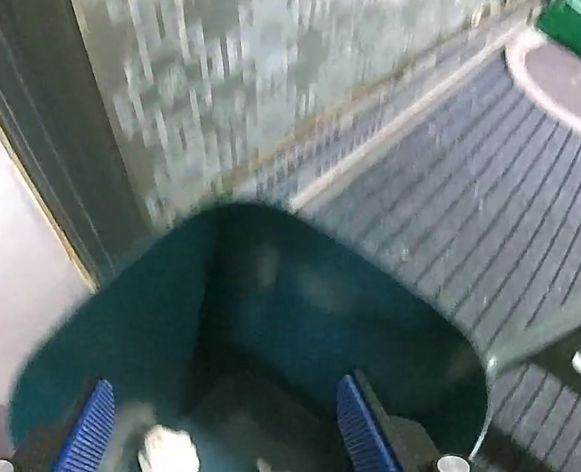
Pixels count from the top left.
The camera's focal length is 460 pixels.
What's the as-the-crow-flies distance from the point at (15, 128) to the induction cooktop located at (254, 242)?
Not in view.

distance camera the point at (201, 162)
Approximately 42.9 cm.

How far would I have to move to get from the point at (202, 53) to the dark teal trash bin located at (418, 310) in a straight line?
Approximately 25.2 cm.

